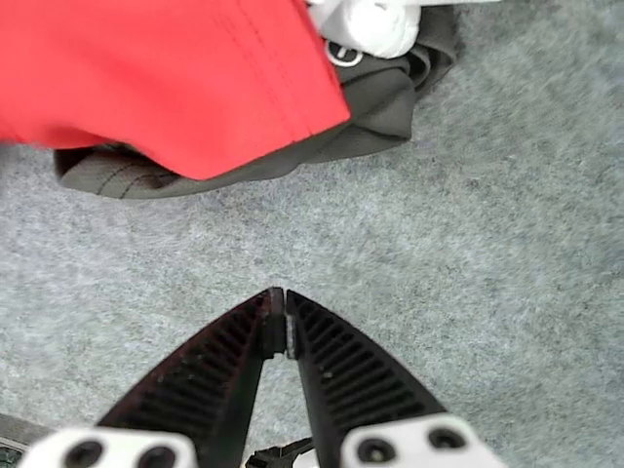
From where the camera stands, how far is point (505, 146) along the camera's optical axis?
19.3 centimetres

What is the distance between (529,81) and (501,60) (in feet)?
0.050

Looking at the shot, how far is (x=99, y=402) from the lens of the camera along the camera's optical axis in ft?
0.833

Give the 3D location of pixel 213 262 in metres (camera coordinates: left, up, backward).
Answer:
(0.042, -0.016, -0.217)

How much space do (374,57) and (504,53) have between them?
0.072 meters

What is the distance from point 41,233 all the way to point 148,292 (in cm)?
5.7

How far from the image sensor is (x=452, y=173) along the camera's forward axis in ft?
0.650

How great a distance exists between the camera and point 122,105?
0.119 metres

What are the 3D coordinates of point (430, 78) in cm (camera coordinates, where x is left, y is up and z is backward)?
(-5.1, 5.8, -17.2)

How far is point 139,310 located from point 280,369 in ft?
0.264

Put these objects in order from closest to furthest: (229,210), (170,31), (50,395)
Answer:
(170,31)
(229,210)
(50,395)

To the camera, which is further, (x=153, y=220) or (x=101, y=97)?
(x=153, y=220)

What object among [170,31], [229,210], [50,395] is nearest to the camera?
[170,31]

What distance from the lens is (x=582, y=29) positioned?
0.173 m

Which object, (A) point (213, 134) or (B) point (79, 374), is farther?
(B) point (79, 374)

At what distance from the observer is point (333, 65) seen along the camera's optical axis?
134mm

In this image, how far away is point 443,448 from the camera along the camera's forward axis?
7.4cm

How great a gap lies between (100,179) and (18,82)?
40 mm

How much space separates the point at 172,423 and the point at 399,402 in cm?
4.3

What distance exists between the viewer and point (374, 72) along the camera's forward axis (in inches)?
5.55

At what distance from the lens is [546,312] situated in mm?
227

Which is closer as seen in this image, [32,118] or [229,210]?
[32,118]

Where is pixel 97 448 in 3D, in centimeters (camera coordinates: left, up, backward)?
(3.3, -3.5, -7.2)
